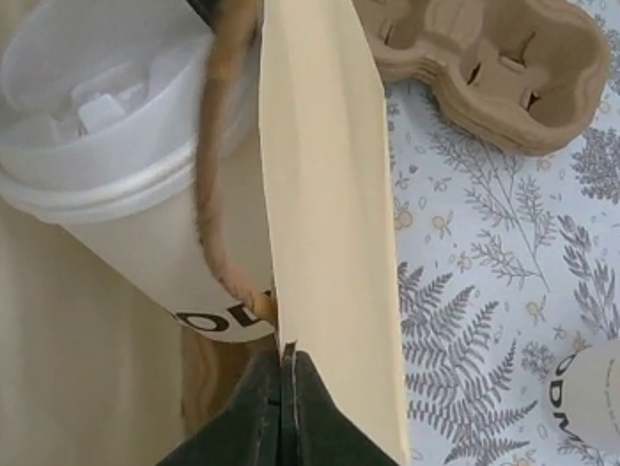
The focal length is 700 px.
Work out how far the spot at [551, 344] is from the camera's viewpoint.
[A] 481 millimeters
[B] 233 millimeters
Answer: [A] 481 millimeters
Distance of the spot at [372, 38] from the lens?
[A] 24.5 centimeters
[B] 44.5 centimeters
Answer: [B] 44.5 centimeters
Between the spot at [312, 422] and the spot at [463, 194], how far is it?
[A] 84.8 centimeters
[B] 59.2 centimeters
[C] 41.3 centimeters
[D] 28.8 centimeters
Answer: [C] 41.3 centimeters
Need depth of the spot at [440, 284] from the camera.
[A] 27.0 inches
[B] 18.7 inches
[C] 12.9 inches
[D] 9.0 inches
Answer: [B] 18.7 inches
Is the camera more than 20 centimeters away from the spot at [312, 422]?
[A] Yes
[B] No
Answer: [B] No
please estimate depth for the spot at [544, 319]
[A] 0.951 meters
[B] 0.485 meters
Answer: [B] 0.485 meters
